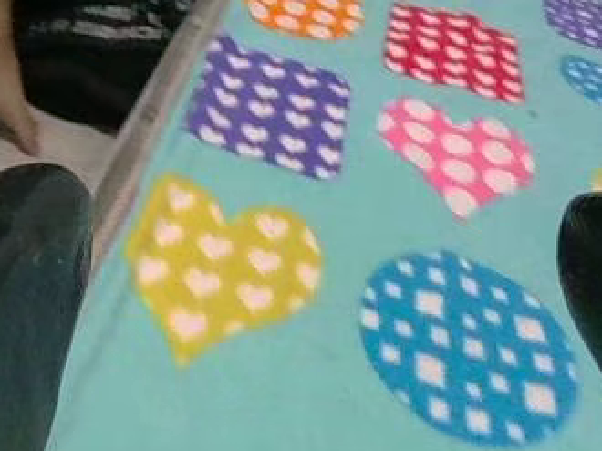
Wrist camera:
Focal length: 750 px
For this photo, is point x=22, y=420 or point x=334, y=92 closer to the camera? Point x=22, y=420
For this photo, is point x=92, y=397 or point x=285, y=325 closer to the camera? Point x=92, y=397
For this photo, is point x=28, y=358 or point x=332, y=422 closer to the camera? Point x=28, y=358
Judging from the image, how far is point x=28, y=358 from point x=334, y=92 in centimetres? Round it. 53 centimeters
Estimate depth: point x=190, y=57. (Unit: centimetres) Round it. 57 centimeters
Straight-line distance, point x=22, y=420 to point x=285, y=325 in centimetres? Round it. 34 centimeters
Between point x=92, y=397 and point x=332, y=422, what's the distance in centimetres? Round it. 12 centimeters
